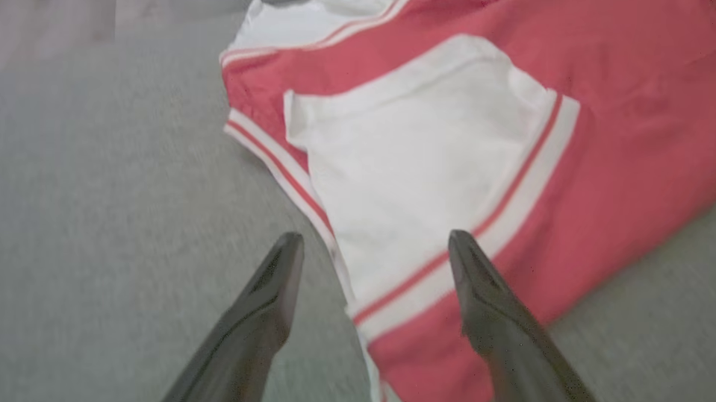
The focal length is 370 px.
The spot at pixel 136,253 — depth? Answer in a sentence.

From the viewpoint of this photo, the spot at pixel 136,253 is 0.156 meters away.

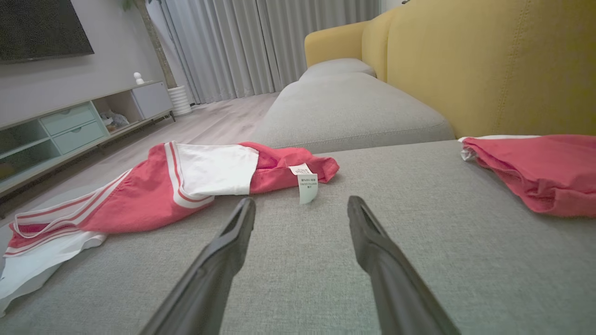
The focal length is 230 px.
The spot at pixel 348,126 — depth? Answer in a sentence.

From the viewpoint of this photo, the spot at pixel 348,126 is 0.588 meters away.

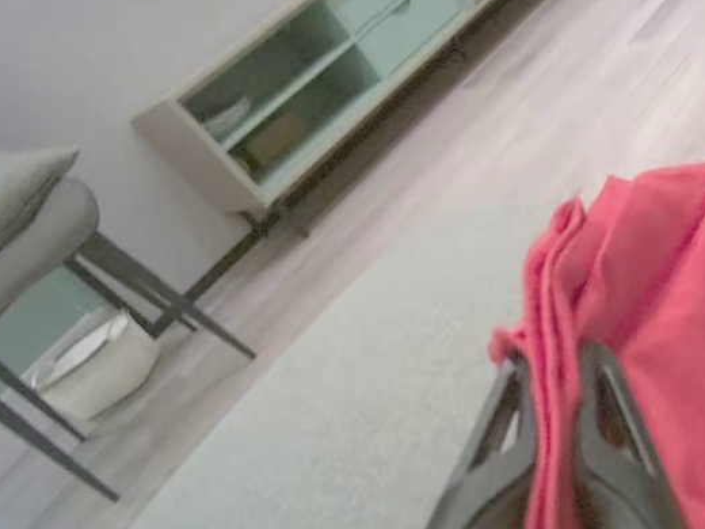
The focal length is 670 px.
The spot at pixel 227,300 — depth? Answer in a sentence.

From the viewpoint of this photo, the spot at pixel 227,300 is 2.122 meters away.

